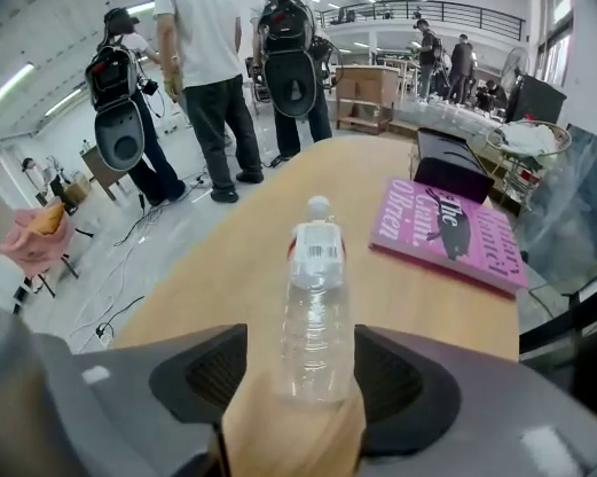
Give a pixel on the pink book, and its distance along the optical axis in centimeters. (455, 231), 19.8 cm
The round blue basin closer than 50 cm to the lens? This image doesn't seem to have a round blue basin in it.
